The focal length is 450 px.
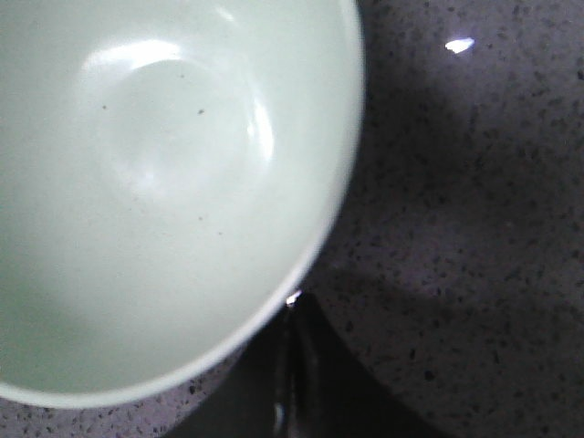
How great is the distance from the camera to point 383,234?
5.45 inches

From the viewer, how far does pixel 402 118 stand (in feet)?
0.456

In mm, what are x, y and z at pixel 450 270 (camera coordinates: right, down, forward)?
(48, 18, 134)

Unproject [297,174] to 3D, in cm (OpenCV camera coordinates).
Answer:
(0.2, -0.9, 12.3)

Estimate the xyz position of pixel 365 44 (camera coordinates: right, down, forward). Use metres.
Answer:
(0.024, -0.052, 0.142)

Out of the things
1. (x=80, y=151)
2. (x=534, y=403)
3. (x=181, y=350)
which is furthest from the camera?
(x=80, y=151)

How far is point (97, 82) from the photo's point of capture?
0.148 m

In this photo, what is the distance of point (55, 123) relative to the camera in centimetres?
14.7

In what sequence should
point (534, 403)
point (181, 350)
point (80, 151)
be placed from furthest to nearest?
point (80, 151)
point (534, 403)
point (181, 350)

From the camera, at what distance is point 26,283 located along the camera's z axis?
0.128 metres

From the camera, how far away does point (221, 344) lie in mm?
90

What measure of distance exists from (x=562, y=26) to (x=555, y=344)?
0.091 m

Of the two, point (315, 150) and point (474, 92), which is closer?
point (315, 150)

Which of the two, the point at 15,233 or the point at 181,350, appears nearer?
the point at 181,350

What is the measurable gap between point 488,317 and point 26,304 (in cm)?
12.9

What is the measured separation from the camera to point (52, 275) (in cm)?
13.3

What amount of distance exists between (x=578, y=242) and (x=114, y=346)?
0.422 feet

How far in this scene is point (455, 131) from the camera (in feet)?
0.445

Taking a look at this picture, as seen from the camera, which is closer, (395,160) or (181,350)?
(181,350)

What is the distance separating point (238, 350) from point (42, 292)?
0.060 meters

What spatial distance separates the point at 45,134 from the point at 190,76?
5.0 cm

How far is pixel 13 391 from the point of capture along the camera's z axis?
9.7 cm

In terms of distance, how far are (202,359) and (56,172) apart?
0.296 ft
